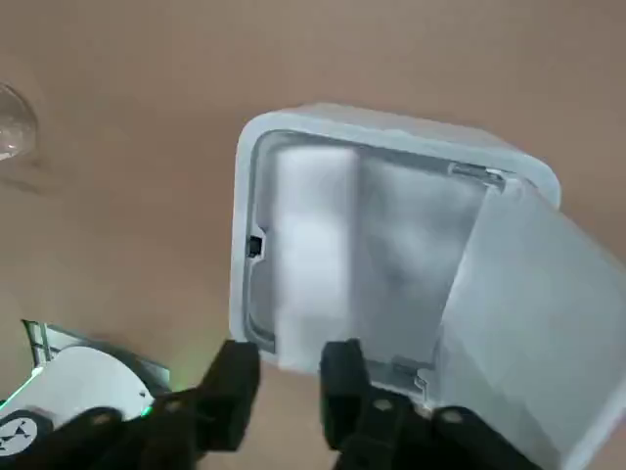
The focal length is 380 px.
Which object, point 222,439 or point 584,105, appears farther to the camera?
point 584,105

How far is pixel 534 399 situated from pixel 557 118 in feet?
0.697

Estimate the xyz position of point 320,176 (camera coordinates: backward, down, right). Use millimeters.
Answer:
(-199, -33, 2)

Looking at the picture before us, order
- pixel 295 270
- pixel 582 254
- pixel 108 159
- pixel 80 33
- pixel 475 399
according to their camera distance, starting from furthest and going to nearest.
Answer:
pixel 108 159
pixel 80 33
pixel 295 270
pixel 475 399
pixel 582 254

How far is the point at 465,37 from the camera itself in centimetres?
24.4

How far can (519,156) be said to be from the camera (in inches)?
6.23

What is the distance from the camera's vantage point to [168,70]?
0.980ft

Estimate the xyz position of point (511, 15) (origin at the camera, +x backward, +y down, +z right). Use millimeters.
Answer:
(-234, -139, 121)

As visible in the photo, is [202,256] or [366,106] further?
[202,256]

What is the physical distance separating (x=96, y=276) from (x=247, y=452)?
11.08 inches

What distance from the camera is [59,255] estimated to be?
1.342ft

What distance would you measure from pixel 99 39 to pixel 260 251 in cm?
23.7

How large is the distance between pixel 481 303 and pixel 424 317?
0.066m

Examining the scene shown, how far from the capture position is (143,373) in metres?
0.455

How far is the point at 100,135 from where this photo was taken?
0.337 m

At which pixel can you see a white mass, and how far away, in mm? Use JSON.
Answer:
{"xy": [308, 251], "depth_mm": 220}

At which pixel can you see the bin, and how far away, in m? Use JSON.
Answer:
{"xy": [391, 131], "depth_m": 0.169}

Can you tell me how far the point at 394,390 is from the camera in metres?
0.220

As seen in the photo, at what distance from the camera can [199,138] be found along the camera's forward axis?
1.036ft
